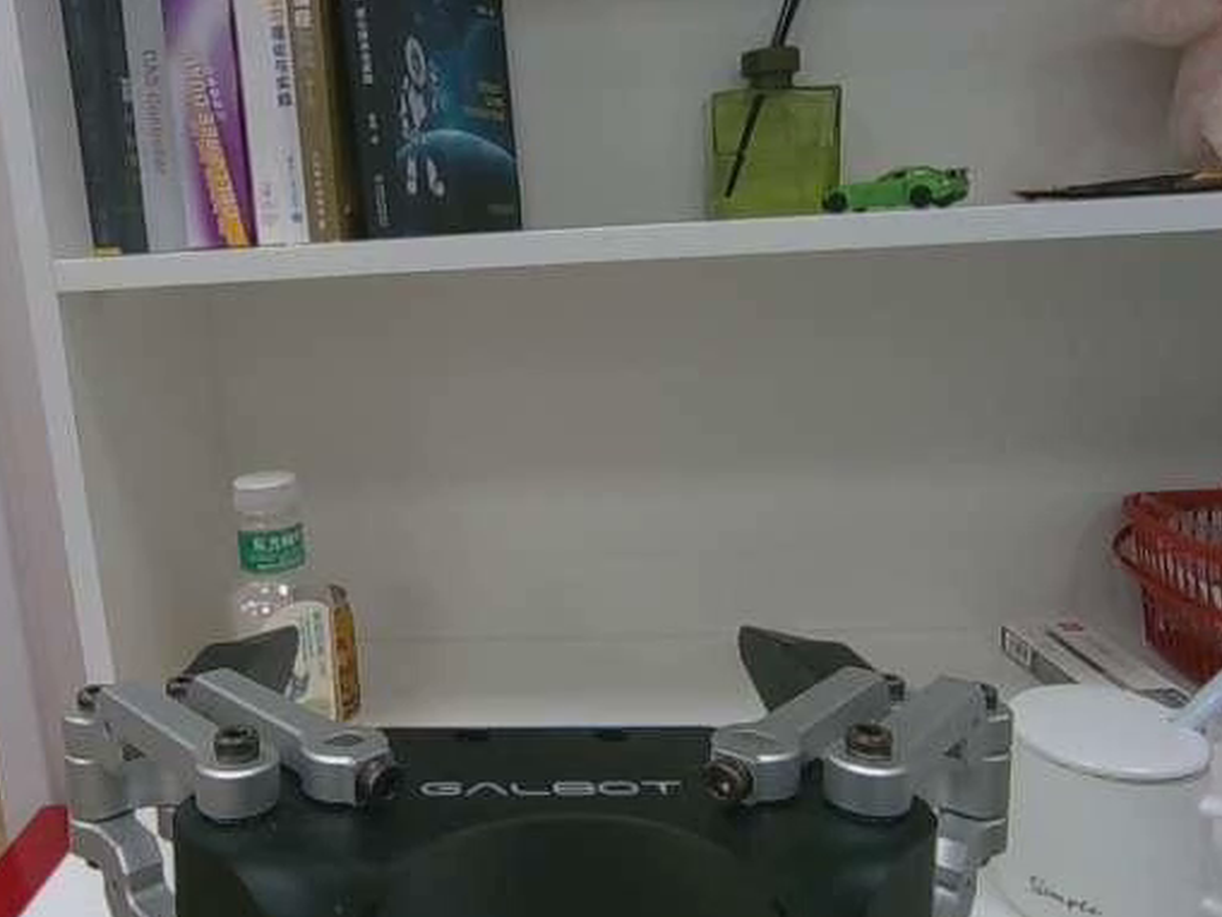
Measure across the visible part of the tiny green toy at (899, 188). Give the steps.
Real size ~ 8.1 cm
Edges: (828, 193), (969, 184)
Size in the image = sqrt((969 - 828)**2 + (193 - 184)**2) = 141 px
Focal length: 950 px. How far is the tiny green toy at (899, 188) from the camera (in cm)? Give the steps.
Depth = focal length * real size / size in the image = 950 * 8.1 / 141 = 54.6 cm
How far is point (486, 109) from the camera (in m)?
0.633
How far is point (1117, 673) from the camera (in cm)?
56.6
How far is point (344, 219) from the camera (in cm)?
53.2
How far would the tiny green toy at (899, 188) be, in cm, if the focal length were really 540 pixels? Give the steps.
Depth = focal length * real size / size in the image = 540 * 8.1 / 141 = 31.0 cm
